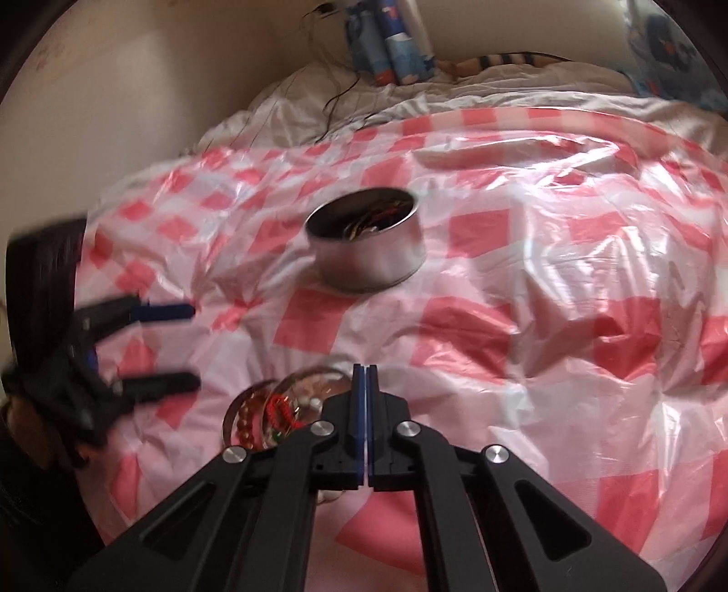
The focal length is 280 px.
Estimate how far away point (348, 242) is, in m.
0.194
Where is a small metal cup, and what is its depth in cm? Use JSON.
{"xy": [372, 262], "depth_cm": 20.5}
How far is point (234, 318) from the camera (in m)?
0.260
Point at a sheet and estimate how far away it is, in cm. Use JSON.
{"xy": [559, 325], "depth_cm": 13.3}
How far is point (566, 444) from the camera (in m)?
0.096
